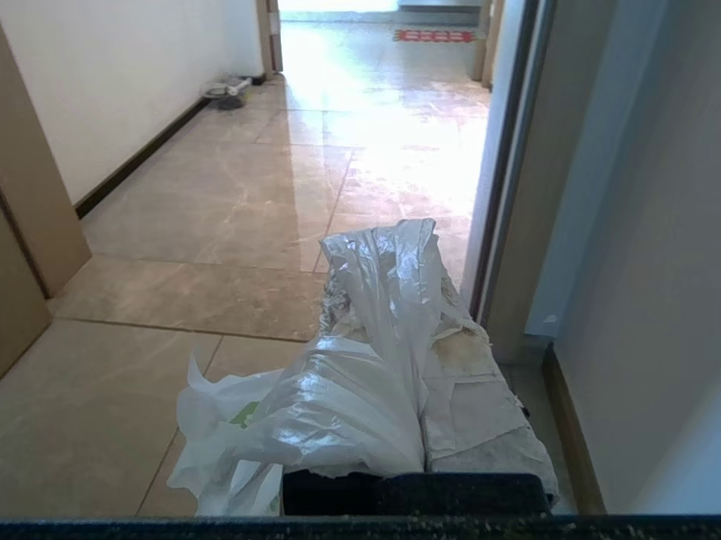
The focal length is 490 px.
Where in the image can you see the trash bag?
(329,406)

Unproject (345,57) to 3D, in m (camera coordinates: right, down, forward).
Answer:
(-0.099, -1.355, 3.097)

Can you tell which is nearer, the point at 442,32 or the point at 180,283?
the point at 180,283

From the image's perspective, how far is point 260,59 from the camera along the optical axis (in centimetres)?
256.1

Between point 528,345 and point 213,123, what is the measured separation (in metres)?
1.711

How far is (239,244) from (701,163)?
109.3 centimetres

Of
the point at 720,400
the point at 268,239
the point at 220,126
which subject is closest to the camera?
the point at 720,400

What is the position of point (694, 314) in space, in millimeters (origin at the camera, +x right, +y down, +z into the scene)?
(368, 49, 544)

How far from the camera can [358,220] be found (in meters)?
1.504

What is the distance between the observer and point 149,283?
4.013 ft

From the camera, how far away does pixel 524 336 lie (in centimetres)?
98.8

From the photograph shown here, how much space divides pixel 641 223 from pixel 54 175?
1.227 metres

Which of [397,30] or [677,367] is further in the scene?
[397,30]

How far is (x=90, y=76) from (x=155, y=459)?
1.248 metres

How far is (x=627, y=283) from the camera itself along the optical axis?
70.1cm

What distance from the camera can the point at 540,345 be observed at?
0.991 metres

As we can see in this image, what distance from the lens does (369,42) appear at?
346.9 centimetres

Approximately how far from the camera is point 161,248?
1351mm
